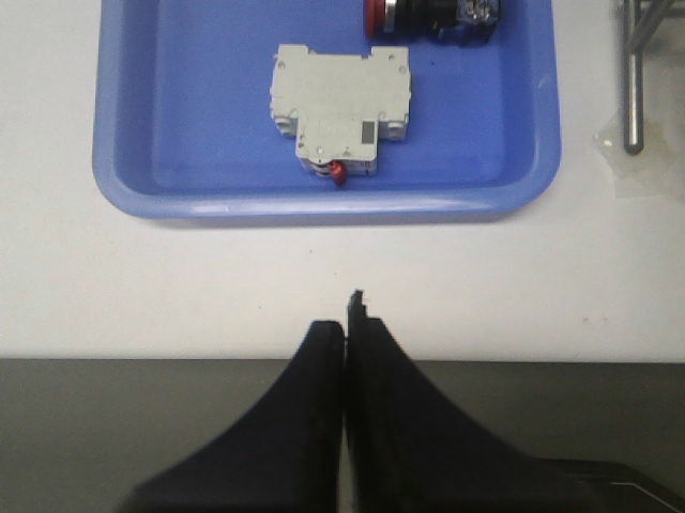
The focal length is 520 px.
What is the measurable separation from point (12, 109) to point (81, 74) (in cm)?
5.1

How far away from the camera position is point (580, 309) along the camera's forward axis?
0.301 meters

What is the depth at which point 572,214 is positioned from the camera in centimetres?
31.0

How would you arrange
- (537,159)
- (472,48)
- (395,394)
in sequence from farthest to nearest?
(472,48) → (537,159) → (395,394)

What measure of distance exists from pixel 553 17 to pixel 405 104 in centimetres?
12.4

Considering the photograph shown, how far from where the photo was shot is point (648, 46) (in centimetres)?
32.2

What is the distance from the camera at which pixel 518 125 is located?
0.990ft

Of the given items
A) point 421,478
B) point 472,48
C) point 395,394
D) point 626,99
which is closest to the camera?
point 421,478

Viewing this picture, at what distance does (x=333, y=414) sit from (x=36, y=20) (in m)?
0.375

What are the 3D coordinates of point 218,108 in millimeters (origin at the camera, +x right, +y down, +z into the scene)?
(-78, -78, 331)

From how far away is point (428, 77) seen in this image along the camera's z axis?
0.326 meters

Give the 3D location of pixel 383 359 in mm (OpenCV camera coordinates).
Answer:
(7, 23, 97)

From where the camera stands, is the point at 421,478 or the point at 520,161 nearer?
the point at 421,478

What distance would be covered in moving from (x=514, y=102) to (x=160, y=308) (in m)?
0.245

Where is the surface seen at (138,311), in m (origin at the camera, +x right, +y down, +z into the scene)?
(-0.125, 0.048, 0.322)

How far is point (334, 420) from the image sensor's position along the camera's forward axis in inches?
3.68

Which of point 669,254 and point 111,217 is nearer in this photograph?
point 669,254

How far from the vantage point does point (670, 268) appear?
301mm

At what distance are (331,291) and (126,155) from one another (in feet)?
0.474

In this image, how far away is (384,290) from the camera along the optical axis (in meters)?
0.311

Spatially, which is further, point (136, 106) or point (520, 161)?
point (136, 106)

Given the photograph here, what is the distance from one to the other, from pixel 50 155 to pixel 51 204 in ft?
0.106

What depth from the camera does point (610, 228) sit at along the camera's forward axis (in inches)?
12.09
